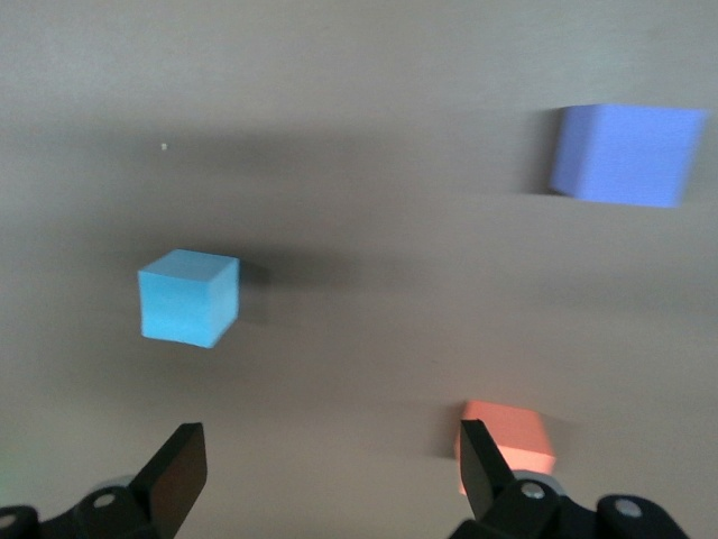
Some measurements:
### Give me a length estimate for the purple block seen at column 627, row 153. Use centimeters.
approximately 8.7 cm

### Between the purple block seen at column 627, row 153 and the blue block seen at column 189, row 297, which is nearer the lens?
the purple block

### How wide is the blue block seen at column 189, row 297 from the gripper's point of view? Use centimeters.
approximately 8.4 cm

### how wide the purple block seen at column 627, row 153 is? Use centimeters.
approximately 5.9 cm

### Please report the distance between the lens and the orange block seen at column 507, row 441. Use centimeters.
approximately 36.8 cm

